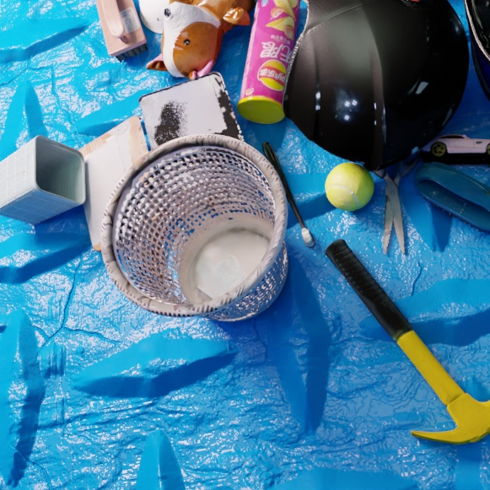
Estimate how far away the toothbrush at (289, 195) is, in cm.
108.3
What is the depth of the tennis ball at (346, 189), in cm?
103.5
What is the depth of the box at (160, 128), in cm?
111.0
